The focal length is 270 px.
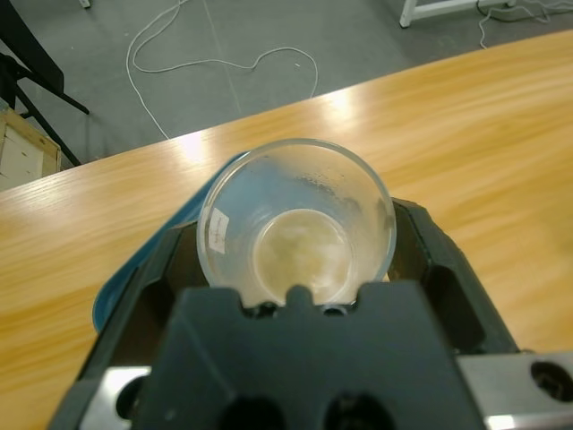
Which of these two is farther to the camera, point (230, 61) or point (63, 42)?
point (63, 42)

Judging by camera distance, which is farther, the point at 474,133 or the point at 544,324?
the point at 474,133

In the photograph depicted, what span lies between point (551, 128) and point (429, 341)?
0.401 m

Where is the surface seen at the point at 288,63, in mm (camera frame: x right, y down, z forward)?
(-20, -910, 1430)

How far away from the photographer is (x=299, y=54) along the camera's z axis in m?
1.451

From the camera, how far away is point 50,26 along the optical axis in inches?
67.69

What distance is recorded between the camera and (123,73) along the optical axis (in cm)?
147.9

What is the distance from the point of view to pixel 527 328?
8.95 inches

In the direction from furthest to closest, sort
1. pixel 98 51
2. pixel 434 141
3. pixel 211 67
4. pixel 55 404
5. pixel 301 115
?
pixel 98 51 → pixel 211 67 → pixel 301 115 → pixel 434 141 → pixel 55 404

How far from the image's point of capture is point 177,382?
4.4 centimetres

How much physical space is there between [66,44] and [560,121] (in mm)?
2431

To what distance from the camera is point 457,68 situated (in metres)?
0.344

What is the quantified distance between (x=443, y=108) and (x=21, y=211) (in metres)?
0.516

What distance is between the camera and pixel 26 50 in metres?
0.872

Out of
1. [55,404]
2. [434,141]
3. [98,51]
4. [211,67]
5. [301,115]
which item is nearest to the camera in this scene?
[55,404]

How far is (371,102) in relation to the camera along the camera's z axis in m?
0.332

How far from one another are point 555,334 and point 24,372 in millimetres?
481

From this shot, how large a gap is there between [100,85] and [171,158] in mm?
1625

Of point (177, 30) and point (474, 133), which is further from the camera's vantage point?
point (177, 30)

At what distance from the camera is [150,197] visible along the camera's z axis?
30.0 cm

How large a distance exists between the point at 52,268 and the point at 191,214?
15.7 centimetres

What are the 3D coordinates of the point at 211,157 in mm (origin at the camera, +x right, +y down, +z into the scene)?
(-96, -89, 315)

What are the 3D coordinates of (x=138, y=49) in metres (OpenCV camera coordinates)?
(-0.907, -1.074, 1.548)
